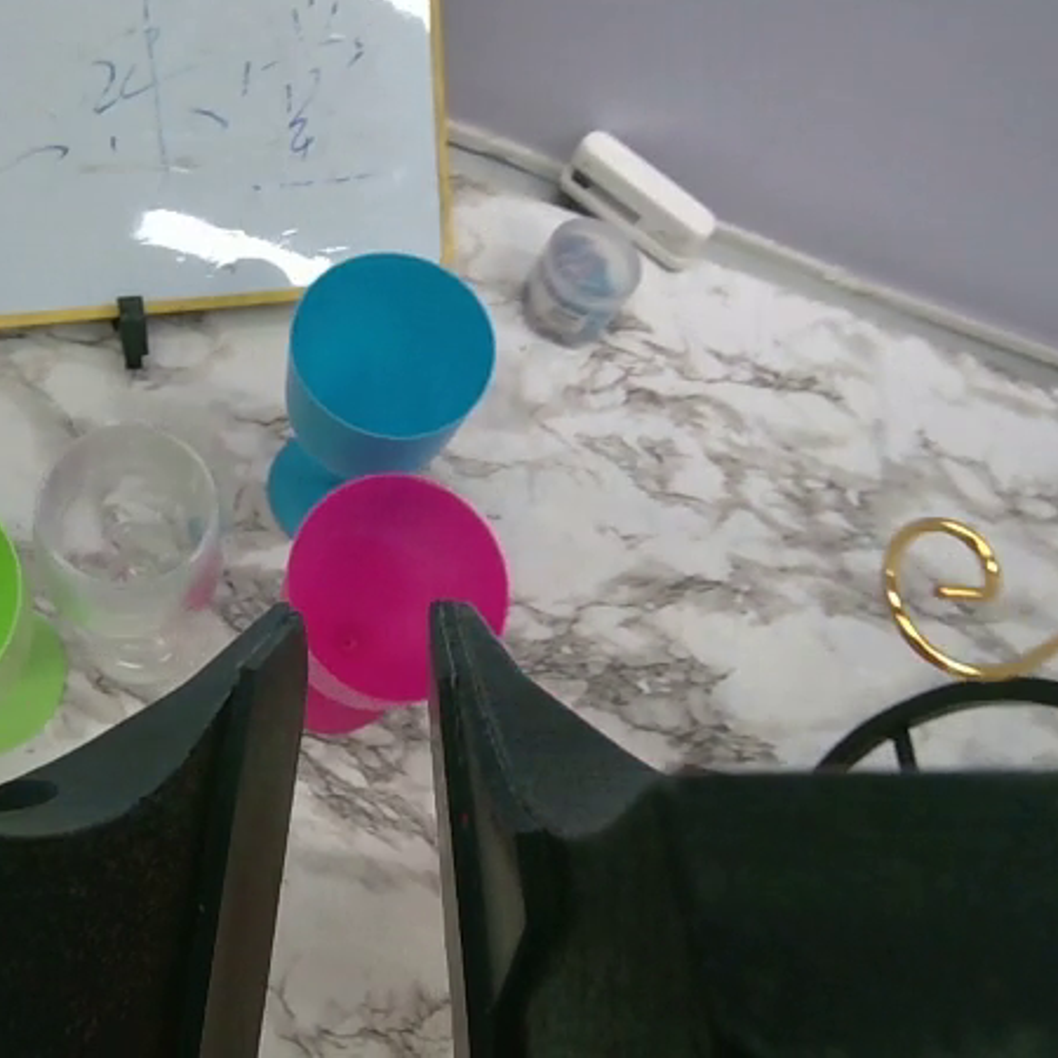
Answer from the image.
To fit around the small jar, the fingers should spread 2 inches.
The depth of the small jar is 21 inches.
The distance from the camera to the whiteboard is 18 inches.
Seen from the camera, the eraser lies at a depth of 23 inches.
